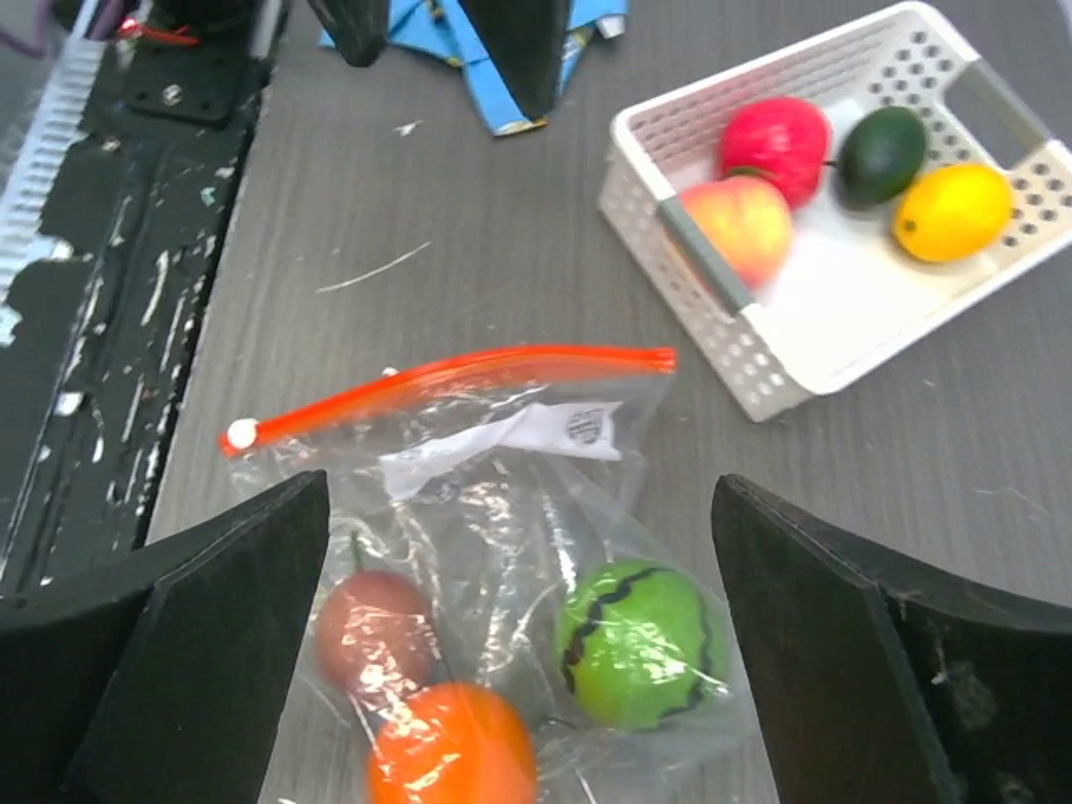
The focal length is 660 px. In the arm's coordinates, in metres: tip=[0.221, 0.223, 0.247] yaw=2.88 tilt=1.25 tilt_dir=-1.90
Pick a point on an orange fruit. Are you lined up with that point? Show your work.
Orange fruit: at (456, 746)
Where the gripper would land if it went straight down: (437, 594)
Offset right in the image ≈ 0.005 m
Offset up in the image ≈ -0.070 m
Image right, in the arm's axes = (cos(yaw), sin(yaw)) = (cos(2.88), sin(2.88)) = (-0.966, 0.259)
Image up, in the arm's axes = (-sin(yaw), cos(yaw)) = (-0.259, -0.966)
Move = offset right · image right + offset up · image up = 0.005 · (-0.966, 0.259) + (-0.070) · (-0.259, -0.966) = (0.013, 0.069) m
Target = tip + move = (0.221, 0.223) + (0.013, 0.069) = (0.234, 0.292) m
Distance to move = √(0.013² + 0.069²) = 0.070 m
Lined up (within 0.02 m)? 0.070 ≥ 0.02, so no
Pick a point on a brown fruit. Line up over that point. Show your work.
Brown fruit: at (377, 652)
Where the gripper would land if it went straight down: (437, 594)
Offset right in the image ≈ -0.031 m
Offset up in the image ≈ -0.031 m
Image right, in the arm's axes = (cos(yaw), sin(yaw)) = (cos(2.88), sin(2.88)) = (-0.966, 0.259)
Image up, in the arm's axes = (-sin(yaw), cos(yaw)) = (-0.259, -0.966)
Move = offset right · image right + offset up · image up = -0.031 · (-0.966, 0.259) + (-0.031) · (-0.259, -0.966) = (0.038, 0.022) m
Target = tip + move = (0.221, 0.223) + (0.038, 0.022) = (0.259, 0.245) m
Distance to move = √(0.038² + 0.022²) = 0.044 m
Lined up before moving (within 0.02 m)? 0.044 ≥ 0.02, so no
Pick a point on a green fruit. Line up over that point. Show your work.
Green fruit: at (639, 635)
Where the gripper would land if it went straight down: (437, 594)
Offset right in the image ≈ 0.085 m
Offset up in the image ≈ -0.025 m
Image right, in the arm's axes = (cos(yaw), sin(yaw)) = (cos(2.88), sin(2.88)) = (-0.966, 0.259)
Image up, in the arm's axes = (-sin(yaw), cos(yaw)) = (-0.259, -0.966)
Move = offset right · image right + offset up · image up = 0.085 · (-0.966, 0.259) + (-0.025) · (-0.259, -0.966) = (-0.076, 0.046) m
Target = tip + move = (0.221, 0.223) + (-0.076, 0.046) = (0.145, 0.269) m
Distance to move = √((-0.076)² + 0.046²) = 0.089 m
Lined up before moving (within 0.02 m)? 0.089 ≥ 0.02, so no
